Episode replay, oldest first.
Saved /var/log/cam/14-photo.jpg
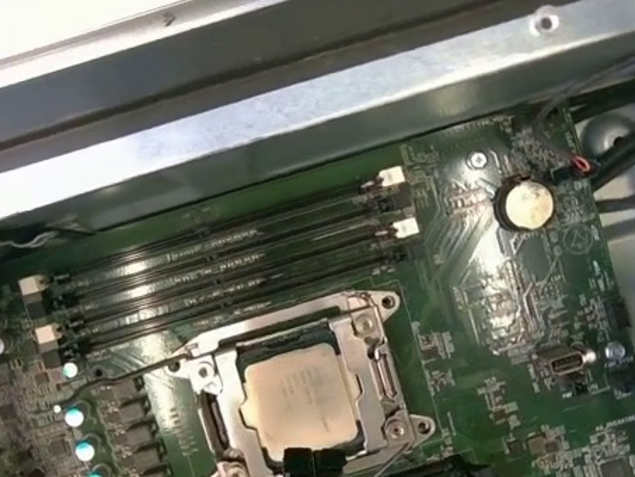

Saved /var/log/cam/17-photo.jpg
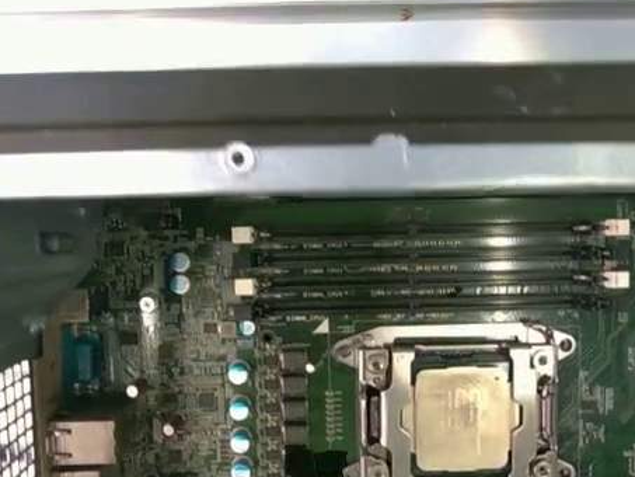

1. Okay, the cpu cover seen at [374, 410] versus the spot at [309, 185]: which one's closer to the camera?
The spot at [309, 185].
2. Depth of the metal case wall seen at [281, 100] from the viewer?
8.3 centimetres.
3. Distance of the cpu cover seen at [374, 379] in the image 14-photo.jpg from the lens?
23.0 centimetres.
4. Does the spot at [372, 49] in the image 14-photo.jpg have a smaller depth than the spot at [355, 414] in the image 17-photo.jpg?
Yes.
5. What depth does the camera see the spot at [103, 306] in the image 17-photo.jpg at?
22.6 centimetres.
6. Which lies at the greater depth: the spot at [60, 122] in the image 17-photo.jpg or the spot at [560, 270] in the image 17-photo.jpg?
The spot at [560, 270] in the image 17-photo.jpg.
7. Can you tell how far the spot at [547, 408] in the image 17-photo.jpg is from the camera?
23.5 centimetres.
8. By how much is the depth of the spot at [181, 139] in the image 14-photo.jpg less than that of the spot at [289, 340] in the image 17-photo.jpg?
15.0 centimetres.
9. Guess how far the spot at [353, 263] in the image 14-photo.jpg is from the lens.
23.3 centimetres.
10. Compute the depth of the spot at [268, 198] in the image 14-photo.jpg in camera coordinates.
23.1 centimetres.
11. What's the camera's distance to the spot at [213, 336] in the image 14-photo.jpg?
22.9 centimetres.
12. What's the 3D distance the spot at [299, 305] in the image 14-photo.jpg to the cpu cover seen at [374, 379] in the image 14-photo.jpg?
4.4 centimetres.
